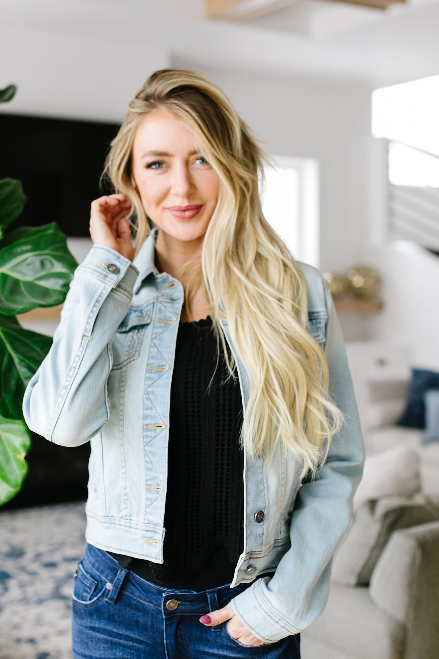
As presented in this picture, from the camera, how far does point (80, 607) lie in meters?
1.28

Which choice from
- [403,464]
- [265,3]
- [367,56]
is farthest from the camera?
[367,56]

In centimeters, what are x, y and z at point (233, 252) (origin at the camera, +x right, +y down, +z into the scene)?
(2, -11, 129)

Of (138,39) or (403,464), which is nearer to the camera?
(403,464)

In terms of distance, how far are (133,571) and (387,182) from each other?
6209mm

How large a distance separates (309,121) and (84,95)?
217cm

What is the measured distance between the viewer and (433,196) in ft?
25.7

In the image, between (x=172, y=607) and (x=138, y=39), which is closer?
(x=172, y=607)

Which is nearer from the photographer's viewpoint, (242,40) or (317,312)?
(317,312)

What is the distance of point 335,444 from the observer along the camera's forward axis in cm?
130

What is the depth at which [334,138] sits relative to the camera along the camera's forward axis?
713 centimetres

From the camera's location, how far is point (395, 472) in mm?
2562

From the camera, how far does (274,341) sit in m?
1.23

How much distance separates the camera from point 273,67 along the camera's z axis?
21.1 ft

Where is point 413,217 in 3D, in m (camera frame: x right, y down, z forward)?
(1.66, -0.96, 7.67)

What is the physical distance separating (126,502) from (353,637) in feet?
3.95

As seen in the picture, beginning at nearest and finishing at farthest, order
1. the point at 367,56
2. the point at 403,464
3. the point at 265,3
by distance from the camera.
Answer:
the point at 403,464, the point at 265,3, the point at 367,56

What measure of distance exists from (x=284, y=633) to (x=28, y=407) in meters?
0.46

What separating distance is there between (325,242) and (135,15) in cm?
270

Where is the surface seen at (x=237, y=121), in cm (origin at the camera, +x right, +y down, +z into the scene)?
(3, -31, 130)

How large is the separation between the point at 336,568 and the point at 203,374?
4.19ft

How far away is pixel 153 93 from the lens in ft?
4.26

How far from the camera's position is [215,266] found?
128 cm
